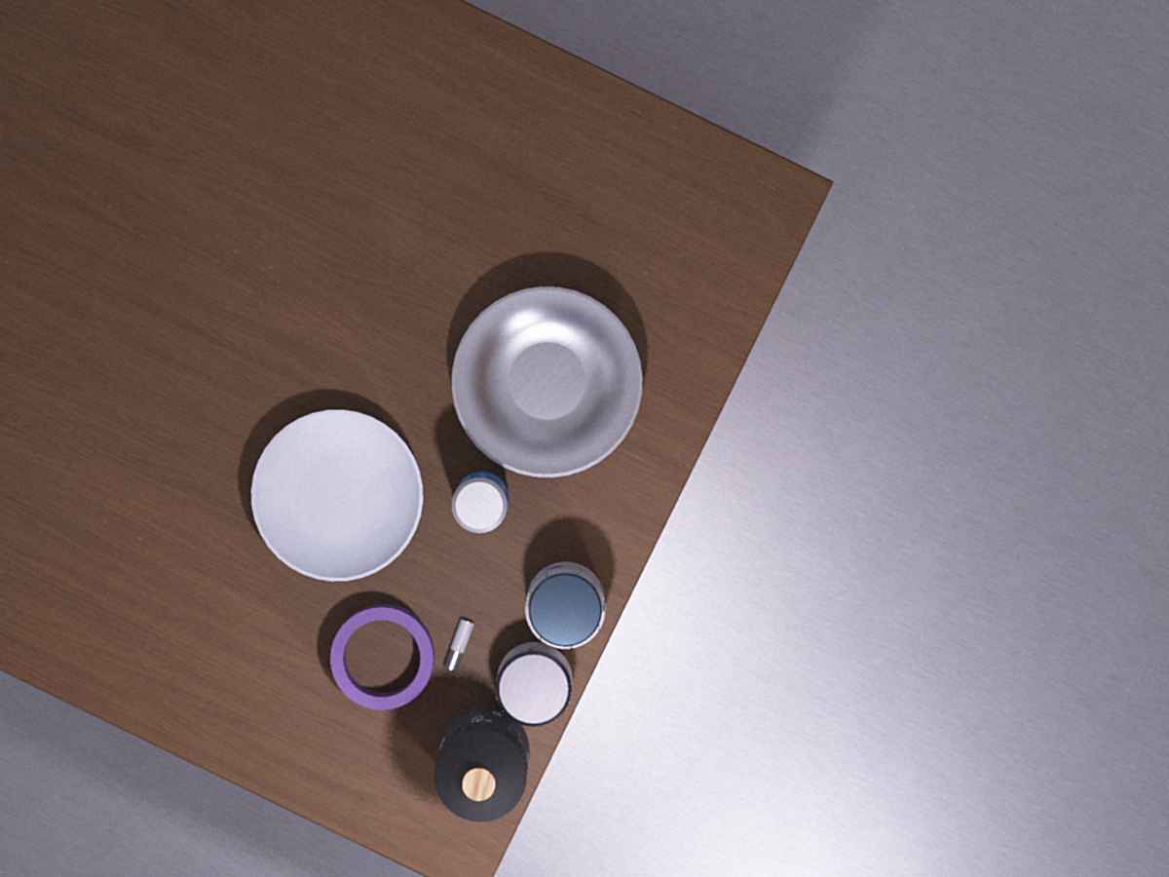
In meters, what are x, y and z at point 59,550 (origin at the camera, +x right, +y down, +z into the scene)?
(-0.518, 0.110, 5.082)

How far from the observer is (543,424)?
16.642 ft

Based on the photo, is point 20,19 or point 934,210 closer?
point 20,19

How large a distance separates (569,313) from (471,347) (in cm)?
10.3

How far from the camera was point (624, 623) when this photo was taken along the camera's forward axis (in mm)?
5931

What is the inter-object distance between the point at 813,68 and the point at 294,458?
109.4cm

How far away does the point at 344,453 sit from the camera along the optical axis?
507.4 centimetres

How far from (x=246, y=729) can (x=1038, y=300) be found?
1270 mm

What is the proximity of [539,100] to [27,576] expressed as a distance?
689mm

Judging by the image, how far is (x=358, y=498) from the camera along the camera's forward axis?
5076 millimetres

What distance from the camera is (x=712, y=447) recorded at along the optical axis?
5.923 meters

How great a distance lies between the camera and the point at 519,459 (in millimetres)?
5051

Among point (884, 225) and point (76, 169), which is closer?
point (76, 169)

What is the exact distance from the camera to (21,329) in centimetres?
507.4

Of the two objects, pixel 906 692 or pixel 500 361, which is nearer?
pixel 500 361

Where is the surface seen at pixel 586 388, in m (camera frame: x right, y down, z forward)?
(0.002, -0.049, 5.071)

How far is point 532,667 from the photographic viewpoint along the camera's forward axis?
4.976m
